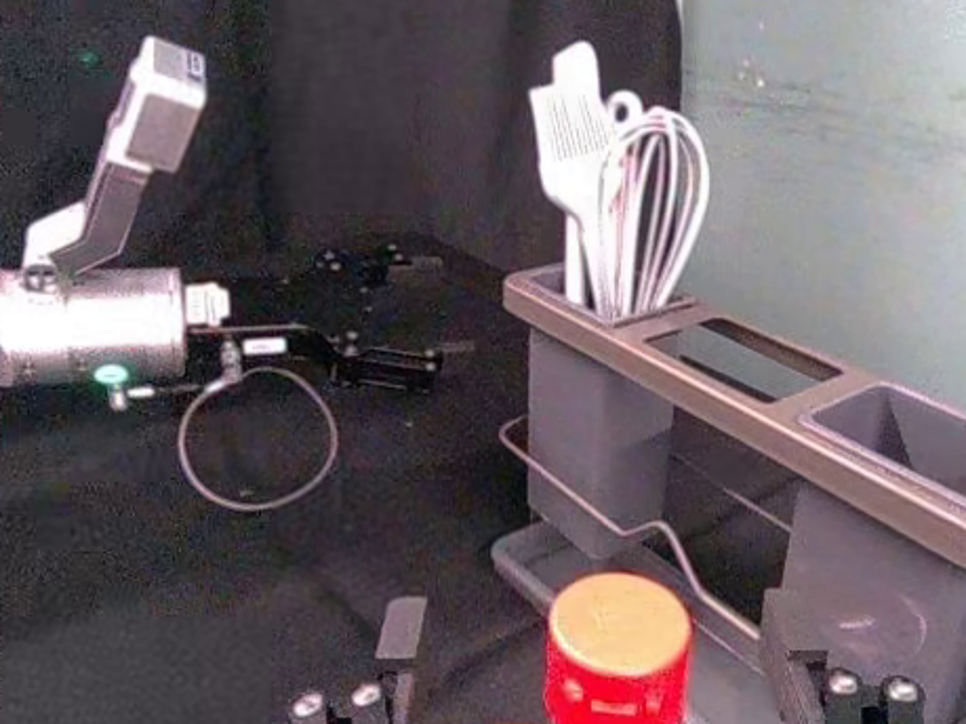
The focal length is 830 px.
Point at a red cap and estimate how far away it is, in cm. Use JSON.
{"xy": [617, 649], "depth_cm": 15.9}
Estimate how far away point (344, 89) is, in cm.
85.9
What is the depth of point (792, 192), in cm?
90.8
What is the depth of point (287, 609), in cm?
40.4
